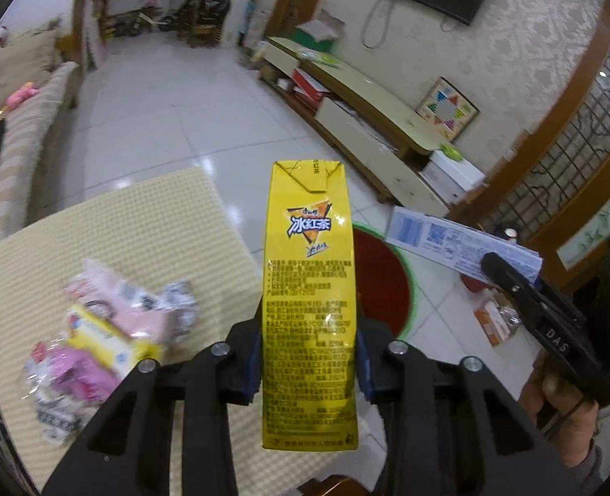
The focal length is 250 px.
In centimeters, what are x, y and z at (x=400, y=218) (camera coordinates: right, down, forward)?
(9.0, -2.8, 22.5)

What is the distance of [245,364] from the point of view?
0.073 meters

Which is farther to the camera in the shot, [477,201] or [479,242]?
[477,201]

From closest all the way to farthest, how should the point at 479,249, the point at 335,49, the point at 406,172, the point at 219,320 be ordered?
the point at 479,249 → the point at 219,320 → the point at 406,172 → the point at 335,49

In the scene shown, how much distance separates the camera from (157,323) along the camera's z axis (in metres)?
0.209

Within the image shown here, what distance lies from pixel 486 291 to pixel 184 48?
3.573 metres

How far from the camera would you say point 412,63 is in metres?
1.122

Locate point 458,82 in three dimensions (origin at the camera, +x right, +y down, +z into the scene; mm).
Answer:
(840, -899, 977)

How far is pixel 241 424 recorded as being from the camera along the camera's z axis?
243mm

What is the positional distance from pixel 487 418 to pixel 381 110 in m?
1.291

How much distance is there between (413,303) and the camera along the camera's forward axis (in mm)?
389

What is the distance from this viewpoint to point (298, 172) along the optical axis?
111 mm

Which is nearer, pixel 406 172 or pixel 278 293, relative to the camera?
pixel 278 293

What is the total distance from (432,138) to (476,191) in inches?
13.73

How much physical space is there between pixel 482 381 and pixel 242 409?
28.4 cm

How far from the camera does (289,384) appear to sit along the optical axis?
0.085m

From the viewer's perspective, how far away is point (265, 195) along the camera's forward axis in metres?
1.067

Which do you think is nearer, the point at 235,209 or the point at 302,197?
the point at 302,197

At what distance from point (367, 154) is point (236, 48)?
2.357 m

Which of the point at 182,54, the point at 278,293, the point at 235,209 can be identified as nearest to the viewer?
the point at 278,293

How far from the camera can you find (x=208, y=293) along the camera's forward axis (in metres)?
0.324

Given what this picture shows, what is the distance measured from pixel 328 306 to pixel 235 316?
25.8cm

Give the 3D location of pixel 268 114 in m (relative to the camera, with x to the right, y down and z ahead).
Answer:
(-0.238, -0.861, 1.465)
